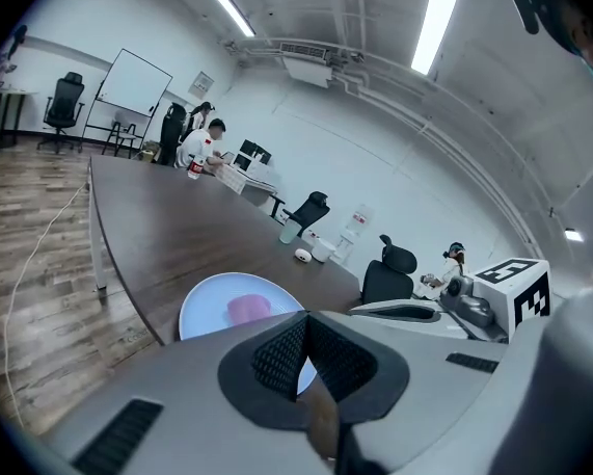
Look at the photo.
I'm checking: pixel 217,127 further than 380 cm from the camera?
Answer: no
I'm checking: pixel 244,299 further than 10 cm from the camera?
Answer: yes
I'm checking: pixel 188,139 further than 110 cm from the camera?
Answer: yes
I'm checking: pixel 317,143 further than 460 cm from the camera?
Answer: no
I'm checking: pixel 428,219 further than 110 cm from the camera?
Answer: yes
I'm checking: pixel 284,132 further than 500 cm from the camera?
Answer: no
